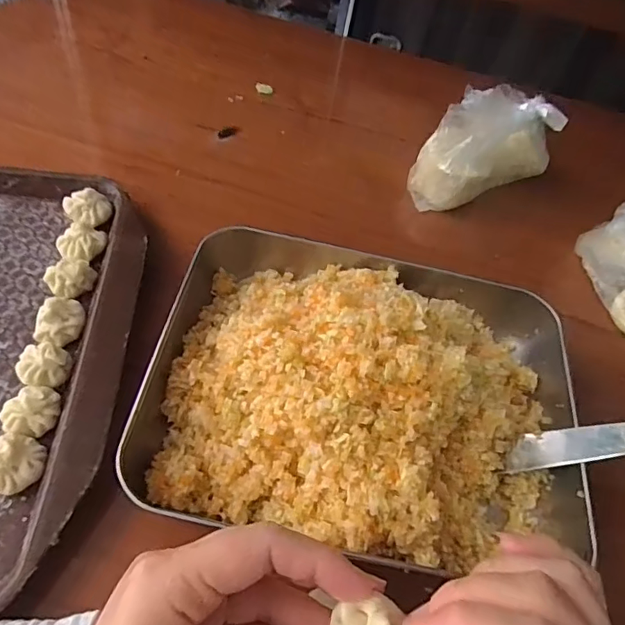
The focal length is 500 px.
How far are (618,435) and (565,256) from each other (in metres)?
0.20

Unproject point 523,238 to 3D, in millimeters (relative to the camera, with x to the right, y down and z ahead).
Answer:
(195, -68, 463)

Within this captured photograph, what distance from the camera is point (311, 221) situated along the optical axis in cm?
46.5

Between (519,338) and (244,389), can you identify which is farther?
(519,338)

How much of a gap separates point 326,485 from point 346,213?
11.18 inches

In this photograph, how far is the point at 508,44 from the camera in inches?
26.95

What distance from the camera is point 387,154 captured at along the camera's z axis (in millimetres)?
515

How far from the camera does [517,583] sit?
0.616 ft

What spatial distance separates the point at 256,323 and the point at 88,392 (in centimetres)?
10.2

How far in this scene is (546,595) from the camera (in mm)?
180

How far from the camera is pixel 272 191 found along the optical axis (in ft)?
1.53

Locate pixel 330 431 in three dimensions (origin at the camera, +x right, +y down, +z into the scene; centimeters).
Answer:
(1.0, 6.3, 26.8)

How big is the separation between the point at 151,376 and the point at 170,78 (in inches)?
14.37

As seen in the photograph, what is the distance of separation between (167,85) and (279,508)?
0.43 meters

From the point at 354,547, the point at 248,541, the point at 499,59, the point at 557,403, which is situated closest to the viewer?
the point at 248,541

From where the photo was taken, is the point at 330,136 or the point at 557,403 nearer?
the point at 557,403

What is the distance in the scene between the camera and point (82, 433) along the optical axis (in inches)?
10.68

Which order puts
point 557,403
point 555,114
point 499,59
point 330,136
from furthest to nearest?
point 499,59 → point 330,136 → point 555,114 → point 557,403

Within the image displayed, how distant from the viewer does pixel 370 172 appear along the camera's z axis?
0.50 m

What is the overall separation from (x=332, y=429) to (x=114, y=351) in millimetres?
141

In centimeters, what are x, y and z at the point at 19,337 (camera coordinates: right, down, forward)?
(-19.1, 1.6, 32.8)

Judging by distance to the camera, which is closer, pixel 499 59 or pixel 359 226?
pixel 359 226

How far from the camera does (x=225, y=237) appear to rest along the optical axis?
34.8 cm
